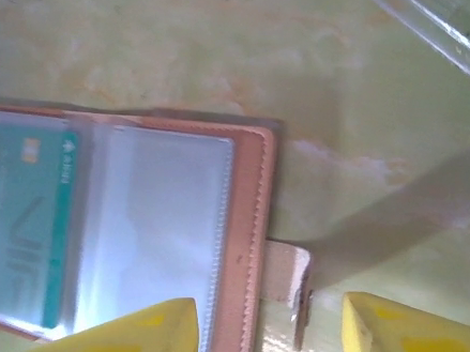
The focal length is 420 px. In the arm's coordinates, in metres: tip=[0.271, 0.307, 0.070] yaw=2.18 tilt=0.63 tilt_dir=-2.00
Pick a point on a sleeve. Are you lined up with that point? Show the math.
Sleeve: at (168, 215)
Where the gripper would land, going straight down: (327, 268)
Error right in the picture ≈ -0.062 m
Error up in the picture ≈ 0.020 m
Picture right, in the arm's axes = (cos(yaw), sin(yaw)) = (cos(2.18), sin(2.18)) = (-0.572, 0.820)
Picture up, in the arm's axes = (-sin(yaw), cos(yaw)) = (-0.820, -0.572)
Move = error right * picture right + error up * picture up = -0.062 * (-0.572, 0.820) + 0.020 * (-0.820, -0.572) = (0.019, -0.062) m
New position = tip + move = (0.271, 0.307) + (0.019, -0.062) = (0.290, 0.245) m
Length of the move = sqrt(0.019^2 + (-0.062)^2) = 0.065 m
Lined up (within 0.02 m)? 0.065 >= 0.02, so no
